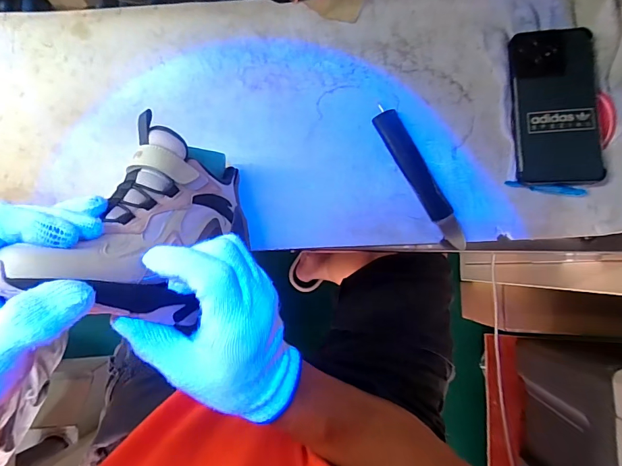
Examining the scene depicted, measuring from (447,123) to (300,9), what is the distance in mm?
218

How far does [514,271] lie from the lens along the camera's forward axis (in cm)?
72.1

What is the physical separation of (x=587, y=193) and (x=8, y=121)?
0.67 meters

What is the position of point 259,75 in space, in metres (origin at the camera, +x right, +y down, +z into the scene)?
(-0.061, -0.184, 0.449)

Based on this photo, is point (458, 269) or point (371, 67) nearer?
point (371, 67)

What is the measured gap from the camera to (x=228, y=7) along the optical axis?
0.46 metres

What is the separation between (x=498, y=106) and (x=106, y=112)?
0.45 meters

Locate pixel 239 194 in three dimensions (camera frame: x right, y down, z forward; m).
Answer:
(-0.083, -0.044, 0.443)

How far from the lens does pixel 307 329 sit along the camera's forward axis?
1.12m

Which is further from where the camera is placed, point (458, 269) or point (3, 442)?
point (458, 269)

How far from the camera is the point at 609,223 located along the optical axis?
404mm

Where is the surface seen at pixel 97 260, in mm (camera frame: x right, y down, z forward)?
(-142, 18, 254)

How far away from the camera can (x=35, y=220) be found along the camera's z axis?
240 mm

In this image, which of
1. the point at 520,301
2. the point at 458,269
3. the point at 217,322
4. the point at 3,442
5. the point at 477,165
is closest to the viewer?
the point at 217,322

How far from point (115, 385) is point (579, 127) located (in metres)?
0.67

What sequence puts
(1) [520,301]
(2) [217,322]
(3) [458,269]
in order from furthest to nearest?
(3) [458,269] > (1) [520,301] > (2) [217,322]

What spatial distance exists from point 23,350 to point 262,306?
143mm

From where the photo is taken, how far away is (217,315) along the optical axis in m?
0.25

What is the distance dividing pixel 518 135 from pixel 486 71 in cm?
8.1

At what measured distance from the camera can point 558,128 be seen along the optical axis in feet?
1.35

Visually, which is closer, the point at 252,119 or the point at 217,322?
the point at 217,322

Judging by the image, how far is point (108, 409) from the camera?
0.55 meters

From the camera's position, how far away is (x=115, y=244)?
0.887 feet
